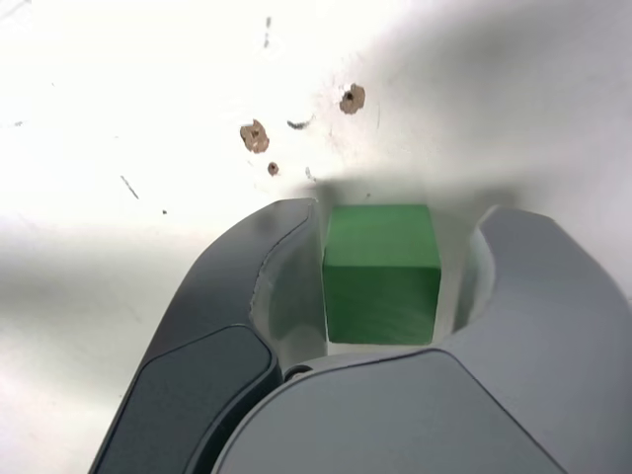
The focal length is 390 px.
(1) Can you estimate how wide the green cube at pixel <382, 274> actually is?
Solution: about 36 mm
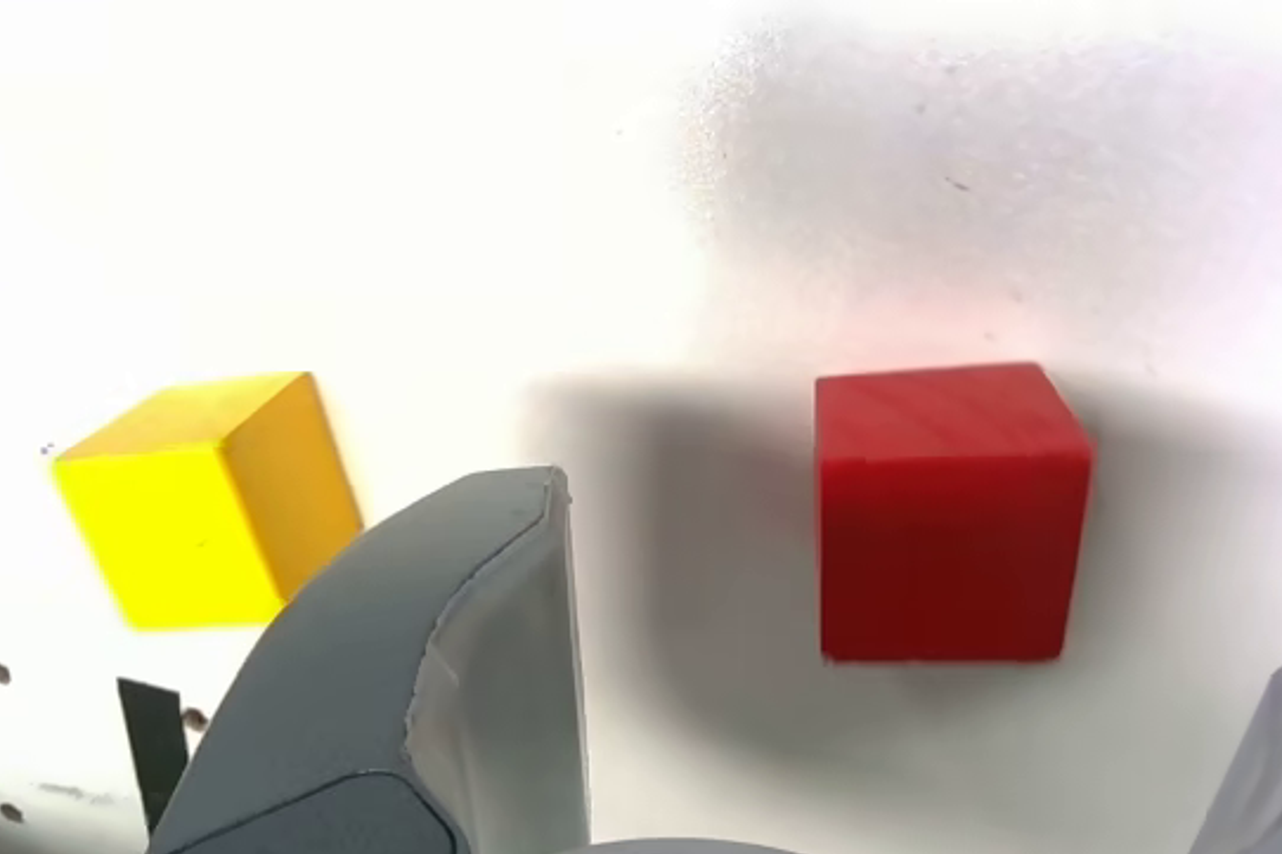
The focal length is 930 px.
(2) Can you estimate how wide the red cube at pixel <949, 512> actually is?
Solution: about 40 mm
